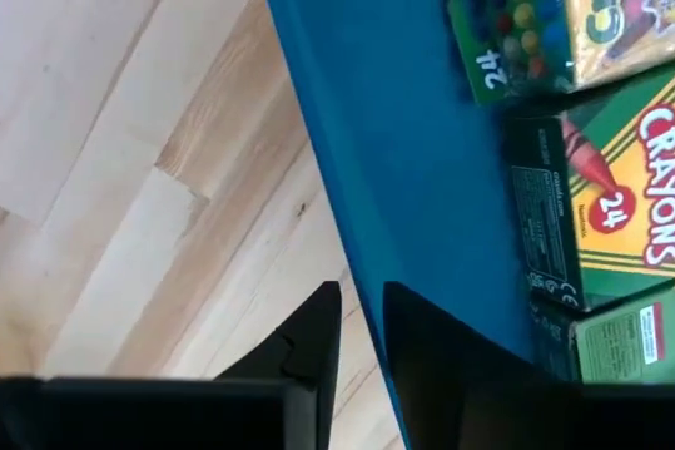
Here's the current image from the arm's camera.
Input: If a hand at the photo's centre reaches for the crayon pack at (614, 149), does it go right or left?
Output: right
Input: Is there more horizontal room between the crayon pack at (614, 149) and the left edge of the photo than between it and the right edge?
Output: yes
